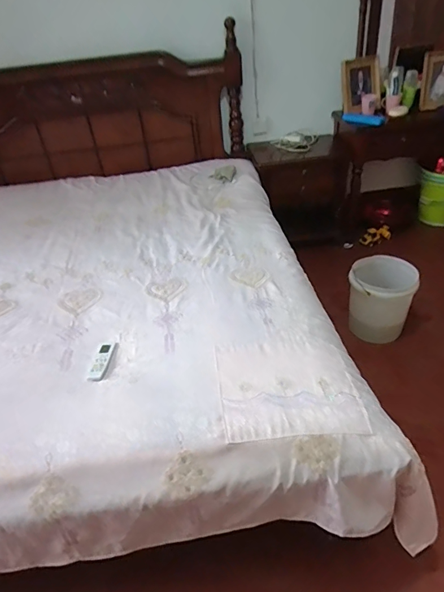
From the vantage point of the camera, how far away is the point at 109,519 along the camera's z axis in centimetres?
98.1

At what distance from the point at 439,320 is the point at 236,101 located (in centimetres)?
161.4

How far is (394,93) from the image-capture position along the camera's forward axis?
2.275m

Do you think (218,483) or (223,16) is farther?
(223,16)

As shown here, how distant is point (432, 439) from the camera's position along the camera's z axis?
155.3 cm

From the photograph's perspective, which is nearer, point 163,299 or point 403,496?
point 403,496

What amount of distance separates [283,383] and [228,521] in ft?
1.239

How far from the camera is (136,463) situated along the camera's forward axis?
3.227 ft

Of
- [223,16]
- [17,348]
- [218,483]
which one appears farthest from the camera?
[223,16]

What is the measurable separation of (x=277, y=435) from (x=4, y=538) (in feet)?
2.292

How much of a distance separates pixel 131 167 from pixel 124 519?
211.3 centimetres

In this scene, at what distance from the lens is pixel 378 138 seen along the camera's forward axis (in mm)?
2210

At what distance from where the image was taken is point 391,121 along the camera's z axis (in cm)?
213.6

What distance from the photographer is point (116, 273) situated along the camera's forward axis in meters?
1.518

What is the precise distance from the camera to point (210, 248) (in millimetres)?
1669

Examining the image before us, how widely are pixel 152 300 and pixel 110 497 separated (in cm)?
64.5

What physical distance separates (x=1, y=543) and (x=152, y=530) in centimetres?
36.0

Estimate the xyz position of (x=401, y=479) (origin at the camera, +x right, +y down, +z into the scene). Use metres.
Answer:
(0.452, 0.462, 1.041)

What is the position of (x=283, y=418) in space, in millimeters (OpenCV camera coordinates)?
(152, 300, 1017)

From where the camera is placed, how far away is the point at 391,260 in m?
1.802

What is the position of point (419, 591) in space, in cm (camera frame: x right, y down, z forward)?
(55.9, 83.6, 117.4)

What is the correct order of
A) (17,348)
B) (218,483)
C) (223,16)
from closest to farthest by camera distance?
(218,483) < (17,348) < (223,16)

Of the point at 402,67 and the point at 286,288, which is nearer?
the point at 286,288
